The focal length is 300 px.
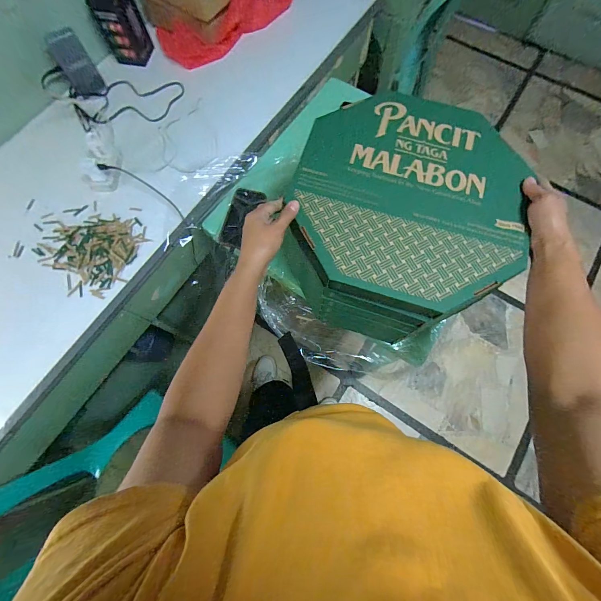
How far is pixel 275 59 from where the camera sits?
2.835ft

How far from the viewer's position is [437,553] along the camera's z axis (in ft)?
0.596

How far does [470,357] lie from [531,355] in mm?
1058

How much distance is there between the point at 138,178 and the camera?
2.365 feet

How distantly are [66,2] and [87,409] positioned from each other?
100.5 centimetres

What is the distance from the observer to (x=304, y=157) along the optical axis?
471 mm

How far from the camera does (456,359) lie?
129.1cm

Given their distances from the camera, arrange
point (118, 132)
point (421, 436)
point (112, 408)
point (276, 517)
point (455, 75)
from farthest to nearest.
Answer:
1. point (455, 75)
2. point (421, 436)
3. point (112, 408)
4. point (118, 132)
5. point (276, 517)

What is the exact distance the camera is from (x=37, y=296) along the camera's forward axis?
3.057 feet

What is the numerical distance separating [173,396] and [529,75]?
2.579 metres

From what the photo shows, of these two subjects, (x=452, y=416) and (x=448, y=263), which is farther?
(x=452, y=416)

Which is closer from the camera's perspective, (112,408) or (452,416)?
(112,408)

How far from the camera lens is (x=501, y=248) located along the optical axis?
42.9cm

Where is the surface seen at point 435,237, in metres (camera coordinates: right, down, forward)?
(0.196, -0.092, 0.434)

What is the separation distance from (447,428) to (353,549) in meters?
1.241

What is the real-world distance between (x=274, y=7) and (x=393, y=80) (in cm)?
54.3

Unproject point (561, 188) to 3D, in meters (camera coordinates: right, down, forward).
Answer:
(1.318, -0.564, 1.505)

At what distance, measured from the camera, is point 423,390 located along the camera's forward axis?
4.157ft

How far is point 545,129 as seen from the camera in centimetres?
168.0

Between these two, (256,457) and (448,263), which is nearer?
(256,457)

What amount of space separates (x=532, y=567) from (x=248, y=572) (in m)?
0.161

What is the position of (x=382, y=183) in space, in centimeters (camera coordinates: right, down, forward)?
(12.6, -18.0, 45.9)

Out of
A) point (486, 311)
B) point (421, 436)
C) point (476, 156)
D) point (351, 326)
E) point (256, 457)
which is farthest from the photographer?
point (486, 311)
